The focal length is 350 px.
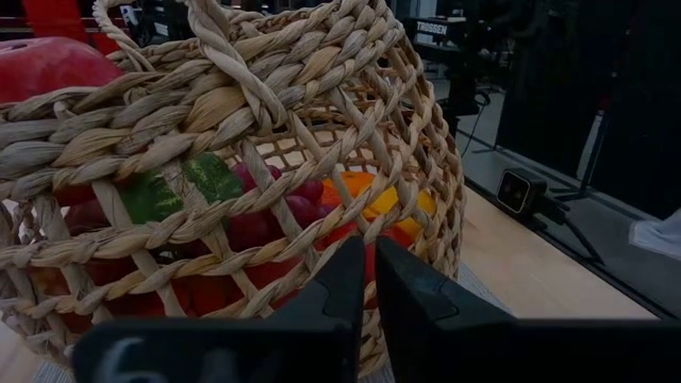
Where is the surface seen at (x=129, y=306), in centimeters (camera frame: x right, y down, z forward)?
(-7.5, 4.0, 12.0)

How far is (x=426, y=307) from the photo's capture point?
6.4cm

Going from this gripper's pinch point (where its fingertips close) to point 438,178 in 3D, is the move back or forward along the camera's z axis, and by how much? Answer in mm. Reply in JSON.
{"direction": "forward", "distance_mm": 58}

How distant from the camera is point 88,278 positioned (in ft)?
0.36

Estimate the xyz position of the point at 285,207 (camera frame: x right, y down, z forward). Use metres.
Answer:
(-0.019, 0.005, 0.114)

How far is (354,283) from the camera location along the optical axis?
0.237 ft

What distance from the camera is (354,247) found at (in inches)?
3.66

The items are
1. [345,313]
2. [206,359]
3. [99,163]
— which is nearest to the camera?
[206,359]

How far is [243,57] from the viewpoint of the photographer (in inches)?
4.23

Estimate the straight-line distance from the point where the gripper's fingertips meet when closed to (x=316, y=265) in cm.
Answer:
2.4

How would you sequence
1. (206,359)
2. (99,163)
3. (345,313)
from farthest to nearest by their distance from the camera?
(99,163)
(345,313)
(206,359)

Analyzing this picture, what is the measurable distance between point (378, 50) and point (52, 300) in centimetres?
14.7

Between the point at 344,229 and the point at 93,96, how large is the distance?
0.09 metres

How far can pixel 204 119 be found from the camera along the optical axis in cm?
10.6

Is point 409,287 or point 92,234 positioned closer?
point 409,287

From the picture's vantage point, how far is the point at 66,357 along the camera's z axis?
132 millimetres

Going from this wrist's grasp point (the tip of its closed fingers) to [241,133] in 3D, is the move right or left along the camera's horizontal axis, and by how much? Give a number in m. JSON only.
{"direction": "left", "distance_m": 0.042}

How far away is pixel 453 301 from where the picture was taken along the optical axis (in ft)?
0.21

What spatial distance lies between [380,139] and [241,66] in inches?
2.18

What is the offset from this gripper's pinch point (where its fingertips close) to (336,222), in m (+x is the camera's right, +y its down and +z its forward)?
(-0.012, -0.009, 0.013)

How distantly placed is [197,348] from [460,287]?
0.177 feet

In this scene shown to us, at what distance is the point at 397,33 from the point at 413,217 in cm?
7.9

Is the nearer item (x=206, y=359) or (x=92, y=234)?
(x=206, y=359)

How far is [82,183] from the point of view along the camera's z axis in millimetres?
101

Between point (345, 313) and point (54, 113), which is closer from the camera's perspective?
point (345, 313)

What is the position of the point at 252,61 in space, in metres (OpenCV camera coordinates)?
(-0.029, -0.042, 0.109)

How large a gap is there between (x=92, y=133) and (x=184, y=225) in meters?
0.04
